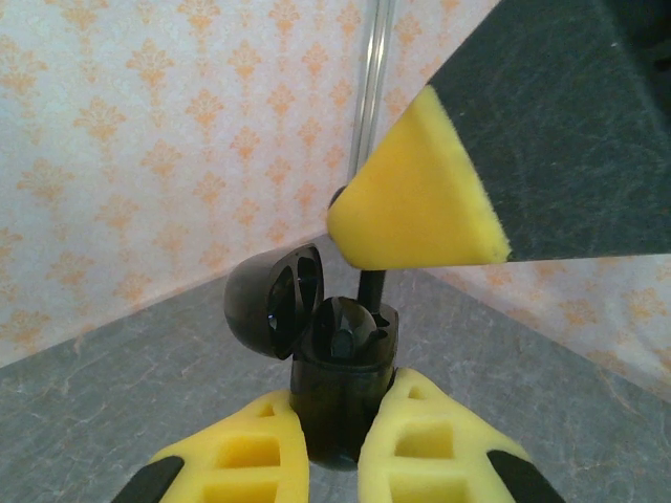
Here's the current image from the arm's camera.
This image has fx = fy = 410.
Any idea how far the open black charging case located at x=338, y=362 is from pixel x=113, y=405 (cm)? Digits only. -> 51.2
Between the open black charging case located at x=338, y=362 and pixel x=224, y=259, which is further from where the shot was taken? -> pixel x=224, y=259
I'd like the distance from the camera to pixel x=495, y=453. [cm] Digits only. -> 6.0
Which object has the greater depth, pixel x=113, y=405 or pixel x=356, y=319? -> pixel x=113, y=405
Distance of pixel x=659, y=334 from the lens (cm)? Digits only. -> 60.5
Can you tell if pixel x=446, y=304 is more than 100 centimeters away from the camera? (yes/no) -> No
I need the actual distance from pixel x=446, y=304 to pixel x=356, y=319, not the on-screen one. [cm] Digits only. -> 67.3
